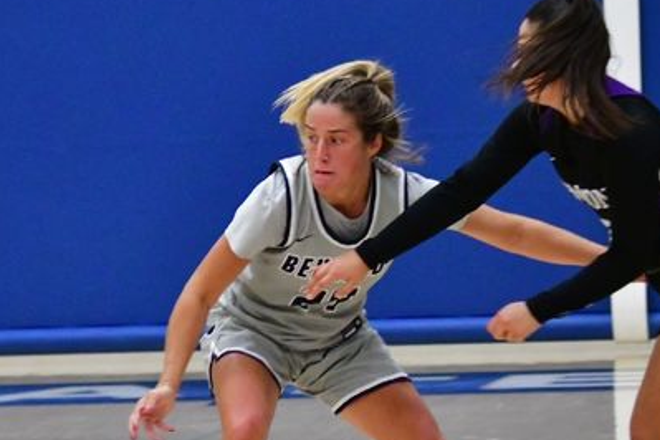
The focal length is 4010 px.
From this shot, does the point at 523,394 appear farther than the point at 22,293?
No

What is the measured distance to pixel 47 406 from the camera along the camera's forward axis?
1905 centimetres

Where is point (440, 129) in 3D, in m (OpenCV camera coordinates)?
(0.63, -0.51, 22.70)

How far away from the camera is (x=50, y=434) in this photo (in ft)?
56.4

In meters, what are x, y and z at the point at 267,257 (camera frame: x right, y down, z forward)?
(-0.16, 0.09, 9.98)

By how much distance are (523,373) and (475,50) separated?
116 inches

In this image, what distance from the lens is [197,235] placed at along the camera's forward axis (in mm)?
22970

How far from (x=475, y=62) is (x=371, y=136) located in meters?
12.9

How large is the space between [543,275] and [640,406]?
13.4 meters

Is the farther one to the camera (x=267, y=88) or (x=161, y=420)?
(x=267, y=88)

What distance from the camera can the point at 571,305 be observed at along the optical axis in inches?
351

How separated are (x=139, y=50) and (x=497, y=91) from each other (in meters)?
13.5

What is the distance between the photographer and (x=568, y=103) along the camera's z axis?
9.12 metres

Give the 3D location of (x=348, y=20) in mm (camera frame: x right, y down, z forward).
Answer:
(102, -1123, 22633)

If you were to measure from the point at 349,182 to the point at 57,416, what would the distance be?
864 cm

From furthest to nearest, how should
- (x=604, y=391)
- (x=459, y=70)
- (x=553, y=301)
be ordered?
(x=459, y=70)
(x=604, y=391)
(x=553, y=301)

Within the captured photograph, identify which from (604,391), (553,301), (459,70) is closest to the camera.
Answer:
(553,301)

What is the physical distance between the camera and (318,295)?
32.6 feet

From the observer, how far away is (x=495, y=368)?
2064 cm

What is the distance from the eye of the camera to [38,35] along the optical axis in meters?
23.0

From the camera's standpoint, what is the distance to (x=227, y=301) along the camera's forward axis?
10.3 meters

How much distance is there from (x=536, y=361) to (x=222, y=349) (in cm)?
1121
